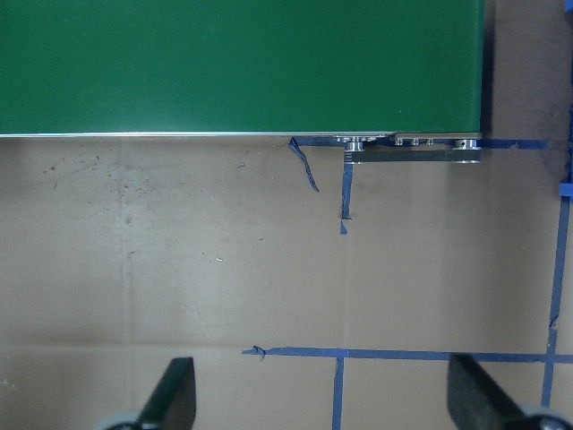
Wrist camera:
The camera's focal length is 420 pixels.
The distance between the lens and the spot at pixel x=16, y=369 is 49.3 centimetres.
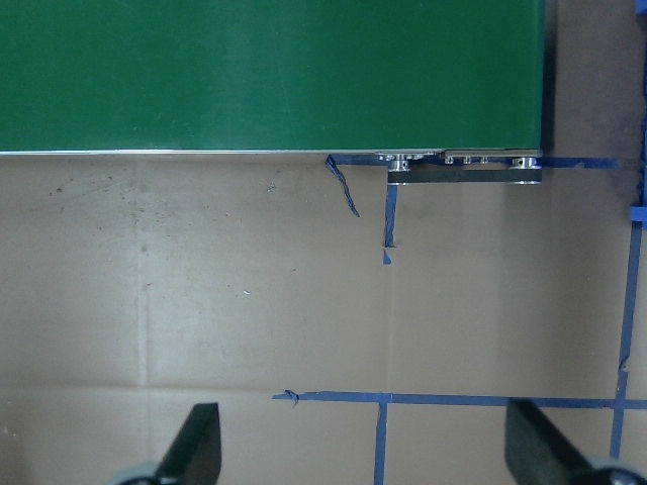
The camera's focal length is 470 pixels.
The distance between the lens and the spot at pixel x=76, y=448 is 49.5 centimetres.
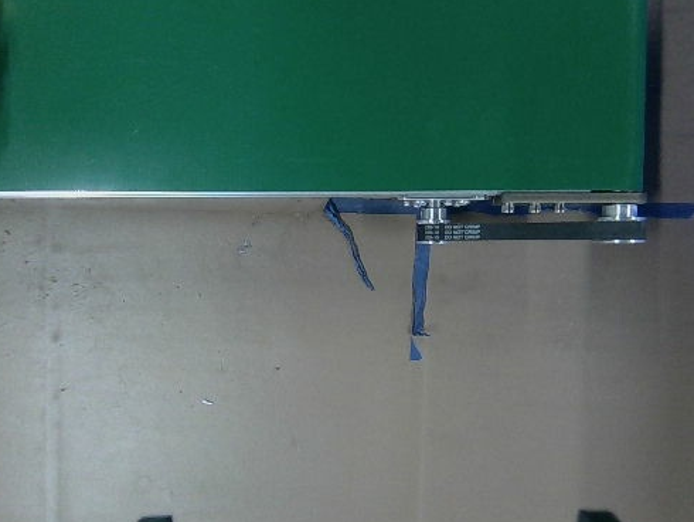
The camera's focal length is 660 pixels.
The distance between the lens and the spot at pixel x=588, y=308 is 43.8 centimetres.
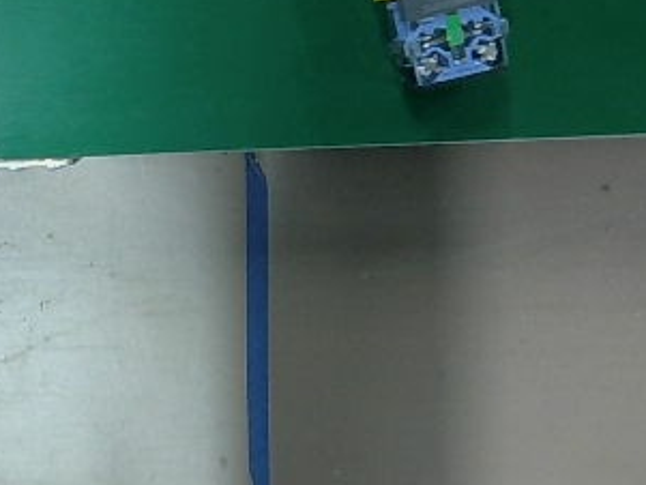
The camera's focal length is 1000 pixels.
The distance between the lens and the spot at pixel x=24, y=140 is 37.3 centimetres.
